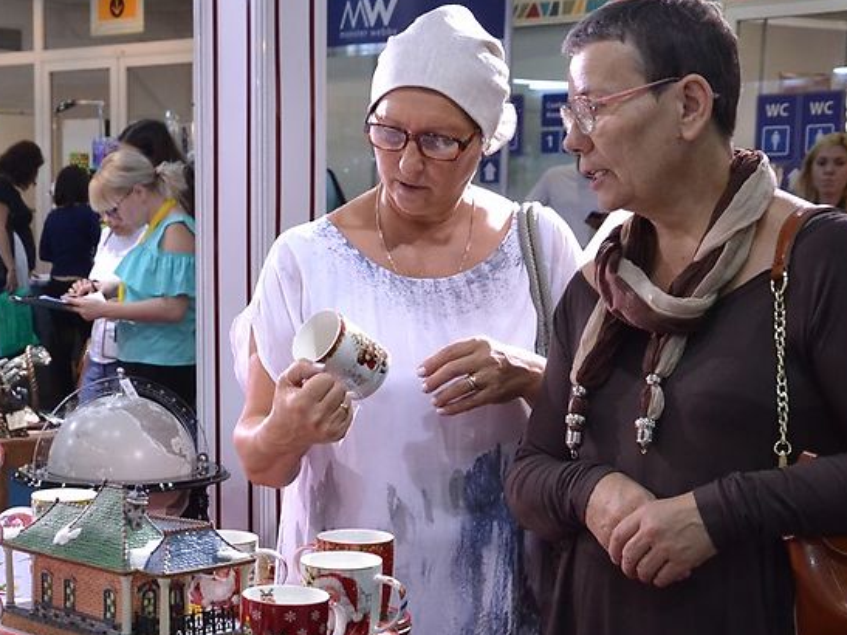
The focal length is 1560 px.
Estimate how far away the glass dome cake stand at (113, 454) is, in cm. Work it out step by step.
Opposite edges: (40, 438), (227, 476)
True size ≈ 26.4 cm
Apparent size = √((227 − 40)² + (476 − 438)²) = 191 px
Distance from the camera = focal length × true size / apparent size = 1560 × 26.4 / 191 = 215.6 cm
